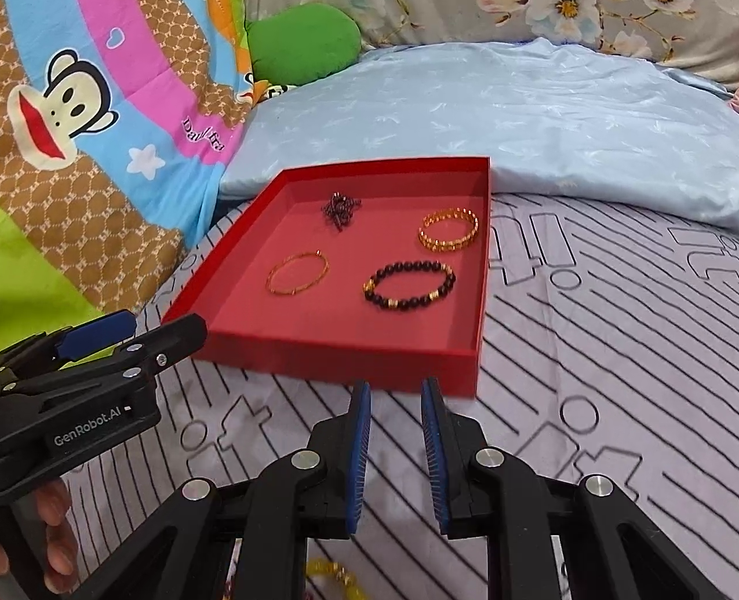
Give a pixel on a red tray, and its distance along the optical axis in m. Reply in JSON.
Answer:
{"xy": [335, 359], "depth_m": 0.212}

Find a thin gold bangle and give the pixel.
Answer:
(298, 273)

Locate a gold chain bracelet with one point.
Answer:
(449,227)

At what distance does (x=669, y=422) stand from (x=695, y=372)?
5.1 centimetres

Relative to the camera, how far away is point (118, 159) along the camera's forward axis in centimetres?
39.2

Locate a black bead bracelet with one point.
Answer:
(408, 284)

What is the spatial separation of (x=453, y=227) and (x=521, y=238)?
0.07 m

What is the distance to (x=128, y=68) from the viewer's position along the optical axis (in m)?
0.41

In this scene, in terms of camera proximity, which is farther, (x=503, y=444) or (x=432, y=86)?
(x=432, y=86)

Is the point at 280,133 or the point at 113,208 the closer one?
the point at 113,208

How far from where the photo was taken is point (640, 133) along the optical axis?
0.36 metres

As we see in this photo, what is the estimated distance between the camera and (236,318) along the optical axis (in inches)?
12.29

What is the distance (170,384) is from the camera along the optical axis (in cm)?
27.3

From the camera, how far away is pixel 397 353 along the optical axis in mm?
190

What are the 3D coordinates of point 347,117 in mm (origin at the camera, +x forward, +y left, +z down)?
(529, 39, -294)

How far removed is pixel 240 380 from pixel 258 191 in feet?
0.94

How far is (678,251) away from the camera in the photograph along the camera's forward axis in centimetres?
24.6

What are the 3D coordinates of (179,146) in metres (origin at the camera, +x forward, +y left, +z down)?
(0.496, 0.318, -0.253)

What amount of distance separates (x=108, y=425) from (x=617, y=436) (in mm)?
249

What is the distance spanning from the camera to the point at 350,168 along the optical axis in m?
0.38

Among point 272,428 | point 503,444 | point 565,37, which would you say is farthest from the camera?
point 565,37
